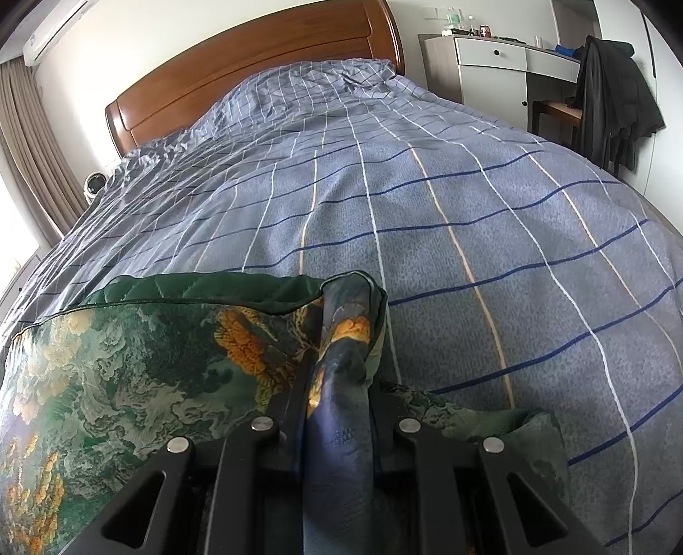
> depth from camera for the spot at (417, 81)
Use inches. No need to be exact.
I'd say 51 in.
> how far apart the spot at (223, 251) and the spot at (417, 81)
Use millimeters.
roughly 1672 mm
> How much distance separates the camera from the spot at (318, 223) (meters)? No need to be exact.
It's 0.20 m away.
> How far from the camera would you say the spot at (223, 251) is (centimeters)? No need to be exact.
21 cm from the camera.
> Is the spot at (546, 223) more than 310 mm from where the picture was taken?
No
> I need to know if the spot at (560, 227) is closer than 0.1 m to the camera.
No
